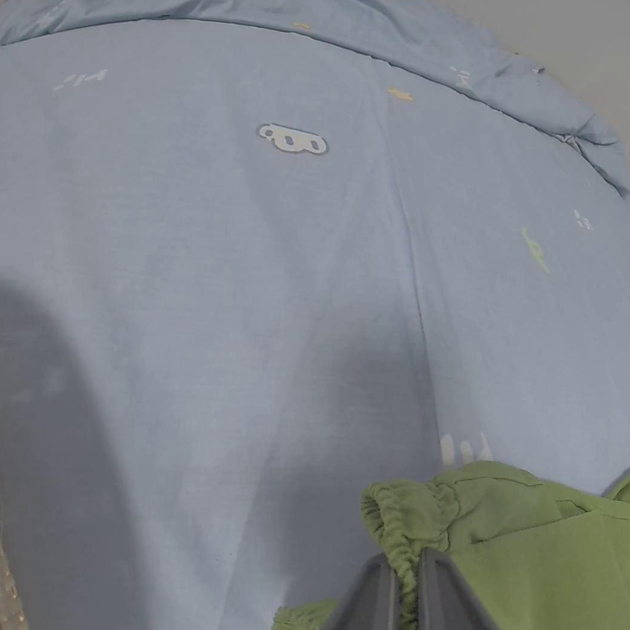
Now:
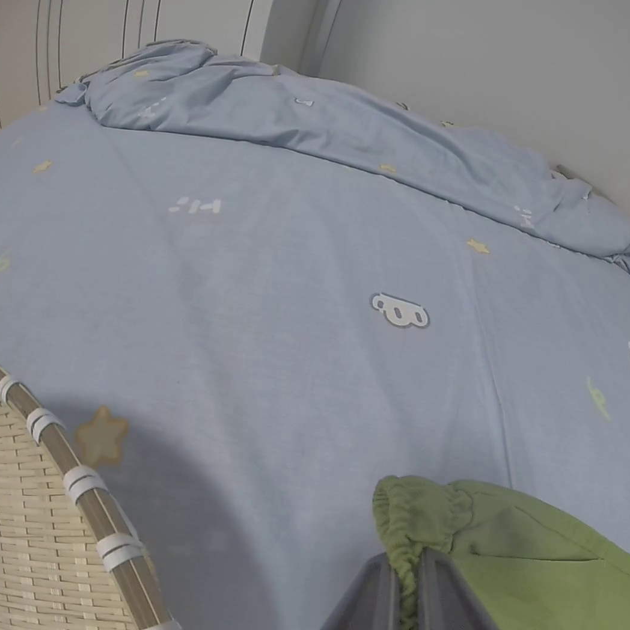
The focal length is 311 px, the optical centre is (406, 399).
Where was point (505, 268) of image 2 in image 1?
[432, 116]
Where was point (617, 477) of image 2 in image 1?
[557, 330]
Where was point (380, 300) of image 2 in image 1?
[269, 130]
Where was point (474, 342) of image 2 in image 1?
[382, 172]
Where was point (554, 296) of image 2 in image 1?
[489, 150]
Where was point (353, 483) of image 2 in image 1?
[212, 302]
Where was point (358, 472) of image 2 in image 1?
[219, 289]
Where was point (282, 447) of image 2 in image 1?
[131, 270]
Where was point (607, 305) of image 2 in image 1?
[553, 173]
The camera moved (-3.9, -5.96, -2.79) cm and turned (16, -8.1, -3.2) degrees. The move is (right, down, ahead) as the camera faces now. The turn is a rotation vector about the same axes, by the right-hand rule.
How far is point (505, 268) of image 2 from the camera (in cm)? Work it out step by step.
In image 1: (432, 116)
Lens distortion: too large to triangulate
Depth by eye ≈ 37.1 cm
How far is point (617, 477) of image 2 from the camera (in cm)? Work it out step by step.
In image 1: (557, 330)
Lens distortion: too large to triangulate
Depth by eye ≈ 26.6 cm
